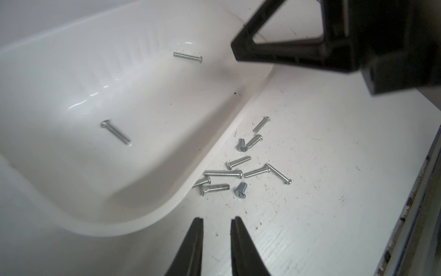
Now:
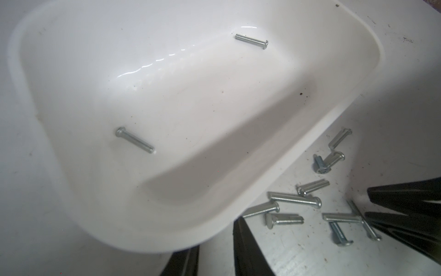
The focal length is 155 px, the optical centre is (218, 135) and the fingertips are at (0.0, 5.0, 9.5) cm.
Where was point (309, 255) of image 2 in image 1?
[234, 211]
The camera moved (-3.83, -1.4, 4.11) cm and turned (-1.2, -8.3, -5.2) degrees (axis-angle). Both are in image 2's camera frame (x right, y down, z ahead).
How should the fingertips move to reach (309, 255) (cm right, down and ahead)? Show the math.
Same point in image 1: (234, 211)
Lens distortion: small
With the camera's turn undone = (234, 211) rotated by (1.2, 8.3, 5.2) degrees = (250, 211)
Disparity in x = 250 - 309 = -59 px
Pixels from centre = 250 - 218 = 32 px
Depth = (focal length * move right - pixels from centre * move ahead) / disparity = (155 * (-3.83) - 32 * 4.11) / (-59) = (-593.65 - 131.52) / (-59) = -725.17 / (-59) = 12.3 cm
Right of the camera ~ 7.3 cm
Down from the camera ~ 9.0 cm
From the fingertips = (right, down, depth) - fingertips = (7.3, 9.0, 12.3) - (0.0, 5.0, 9.5) = (7.3, 4.0, 2.8) cm
Between the fingers? no
